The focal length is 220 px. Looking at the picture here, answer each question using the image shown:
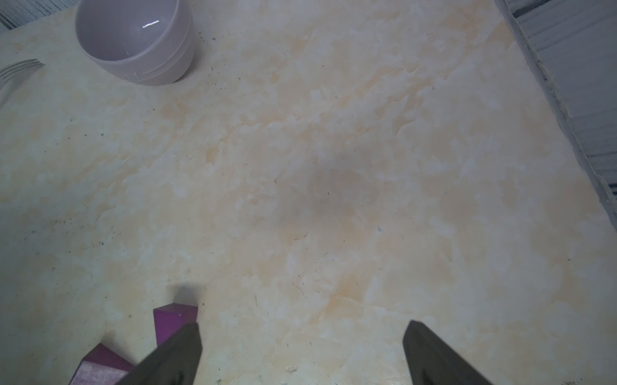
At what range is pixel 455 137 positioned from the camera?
0.223 m

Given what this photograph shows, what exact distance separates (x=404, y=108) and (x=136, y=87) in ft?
1.068

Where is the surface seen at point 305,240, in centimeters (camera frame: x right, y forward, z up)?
(0.1, 21.9, -3.5)

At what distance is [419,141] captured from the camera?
225 millimetres

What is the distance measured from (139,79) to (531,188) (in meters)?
0.401

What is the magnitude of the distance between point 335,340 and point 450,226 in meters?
0.148

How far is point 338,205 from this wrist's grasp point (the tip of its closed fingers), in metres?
0.140

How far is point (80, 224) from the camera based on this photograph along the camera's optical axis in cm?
24.8

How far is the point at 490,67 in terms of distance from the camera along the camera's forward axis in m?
0.232

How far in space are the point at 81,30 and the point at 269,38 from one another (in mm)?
186

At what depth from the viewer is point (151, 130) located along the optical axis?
259 mm

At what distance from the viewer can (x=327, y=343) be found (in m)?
0.201

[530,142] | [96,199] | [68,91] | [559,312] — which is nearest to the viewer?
[559,312]

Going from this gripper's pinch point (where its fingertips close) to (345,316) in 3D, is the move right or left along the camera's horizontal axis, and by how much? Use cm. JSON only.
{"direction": "right", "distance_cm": 3.8}

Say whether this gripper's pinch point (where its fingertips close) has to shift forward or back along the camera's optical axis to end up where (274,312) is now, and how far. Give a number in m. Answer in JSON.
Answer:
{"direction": "forward", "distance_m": 0.115}

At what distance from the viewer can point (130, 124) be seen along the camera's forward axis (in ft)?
0.867

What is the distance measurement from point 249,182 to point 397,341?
0.203 m

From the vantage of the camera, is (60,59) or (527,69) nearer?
(527,69)

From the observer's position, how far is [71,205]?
0.254 m

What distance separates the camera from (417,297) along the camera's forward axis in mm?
200

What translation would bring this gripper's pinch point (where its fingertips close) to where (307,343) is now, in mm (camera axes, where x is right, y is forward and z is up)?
(2, 107, -71)

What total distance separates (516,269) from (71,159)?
0.497 meters

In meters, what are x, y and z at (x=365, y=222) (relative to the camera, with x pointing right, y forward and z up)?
(0.061, 0.216, -0.017)

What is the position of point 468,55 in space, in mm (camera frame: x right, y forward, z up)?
(180, 237, 153)

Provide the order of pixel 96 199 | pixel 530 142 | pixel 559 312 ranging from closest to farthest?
pixel 559 312 → pixel 530 142 → pixel 96 199

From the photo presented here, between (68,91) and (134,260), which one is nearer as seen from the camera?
(134,260)

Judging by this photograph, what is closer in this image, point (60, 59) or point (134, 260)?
point (134, 260)
